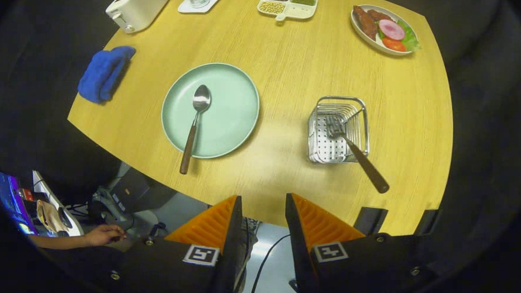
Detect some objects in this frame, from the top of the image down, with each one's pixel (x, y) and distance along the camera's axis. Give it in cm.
white plate of food: [379, 27], 36.5 cm
blue towel: [105, 70], 38.7 cm
spoon with brown handle: [201, 98], 37.9 cm
metal wire basket: [351, 112], 33.3 cm
light green plate: [231, 116], 36.7 cm
fork with brown handle: [335, 128], 33.0 cm

